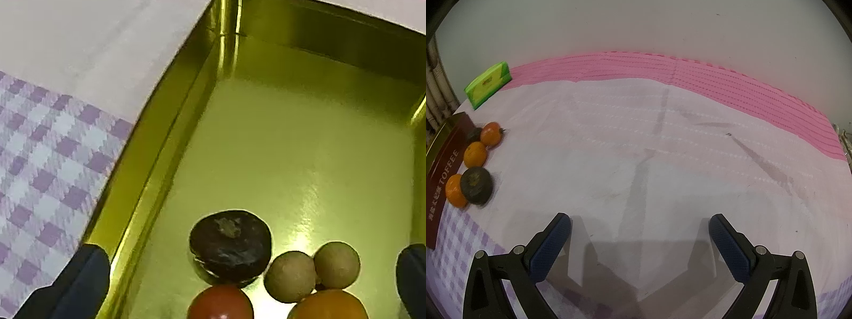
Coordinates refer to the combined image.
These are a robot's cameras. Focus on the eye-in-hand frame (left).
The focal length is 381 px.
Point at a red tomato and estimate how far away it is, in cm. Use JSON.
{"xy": [221, 316], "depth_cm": 15.2}
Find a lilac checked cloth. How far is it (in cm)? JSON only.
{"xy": [8, 143], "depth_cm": 21.5}
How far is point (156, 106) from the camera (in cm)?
19.2
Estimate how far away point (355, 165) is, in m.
0.23
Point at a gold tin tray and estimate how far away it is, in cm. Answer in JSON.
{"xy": [317, 45], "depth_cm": 26.4}
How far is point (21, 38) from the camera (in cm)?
26.7
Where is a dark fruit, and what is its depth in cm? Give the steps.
Position in the image: (231, 245)
Endpoints: (189, 248), (271, 248)
Span in pixels = 271 - 189 = 82 px
True span ~ 3.8 cm
Depth = focal length * true span / span in pixels = 381 * 3.8 / 82 = 17.7 cm
